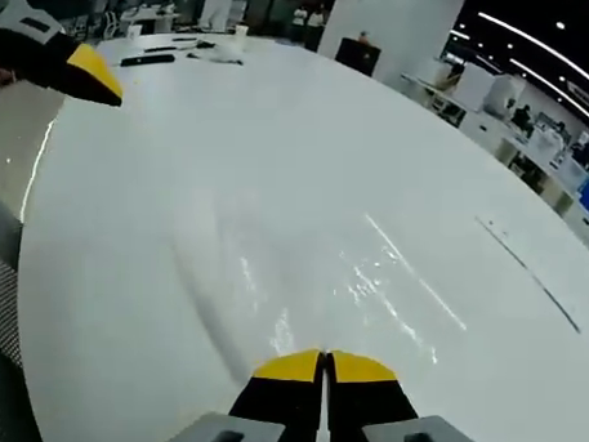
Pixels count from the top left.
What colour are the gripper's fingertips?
Yellow and black
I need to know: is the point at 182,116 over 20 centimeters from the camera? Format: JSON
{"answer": true}
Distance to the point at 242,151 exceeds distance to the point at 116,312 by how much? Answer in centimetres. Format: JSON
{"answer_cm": 18.9}
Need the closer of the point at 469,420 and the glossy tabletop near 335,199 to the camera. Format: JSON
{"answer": "point at 469,420"}
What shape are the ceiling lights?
Long, thin strips
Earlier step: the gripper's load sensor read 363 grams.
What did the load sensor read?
363 grams
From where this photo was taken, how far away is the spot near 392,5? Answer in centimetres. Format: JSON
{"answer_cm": 183.0}
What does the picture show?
A gripper with its jaws closed is over a large, mostly bare, shiny table, with desks and people in an office-like room behind.
